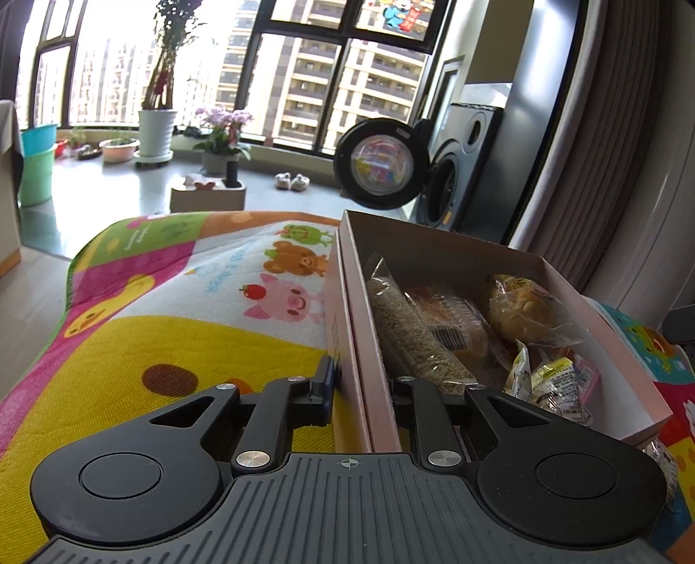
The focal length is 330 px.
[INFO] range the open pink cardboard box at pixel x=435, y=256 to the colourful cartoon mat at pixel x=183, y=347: 190 millimetres
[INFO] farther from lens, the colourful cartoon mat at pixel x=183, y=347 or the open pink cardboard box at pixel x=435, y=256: the open pink cardboard box
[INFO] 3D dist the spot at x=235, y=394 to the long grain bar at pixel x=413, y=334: 105 millimetres
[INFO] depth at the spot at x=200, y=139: 2097 millimetres
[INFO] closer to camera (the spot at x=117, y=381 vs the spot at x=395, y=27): the spot at x=117, y=381
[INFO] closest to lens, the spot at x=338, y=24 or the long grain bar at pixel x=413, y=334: the long grain bar at pixel x=413, y=334
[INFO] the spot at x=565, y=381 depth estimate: 149 millimetres
